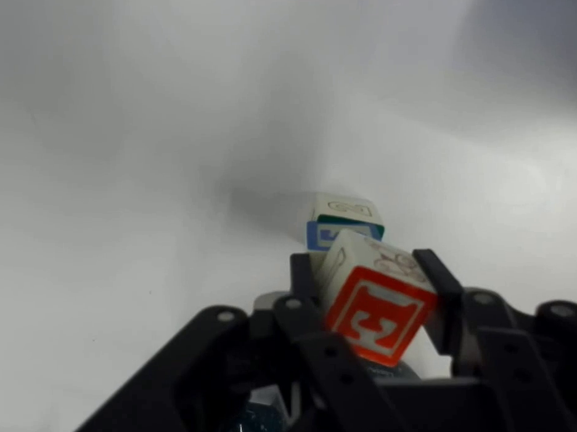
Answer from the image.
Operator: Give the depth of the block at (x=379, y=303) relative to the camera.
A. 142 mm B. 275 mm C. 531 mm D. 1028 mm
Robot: A
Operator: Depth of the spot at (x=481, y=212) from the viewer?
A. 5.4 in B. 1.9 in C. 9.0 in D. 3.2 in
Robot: C
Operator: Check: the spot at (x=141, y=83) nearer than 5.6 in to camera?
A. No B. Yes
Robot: A
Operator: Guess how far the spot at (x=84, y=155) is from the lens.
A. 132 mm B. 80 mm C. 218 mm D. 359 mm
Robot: C
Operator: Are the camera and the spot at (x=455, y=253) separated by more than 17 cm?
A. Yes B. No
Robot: A
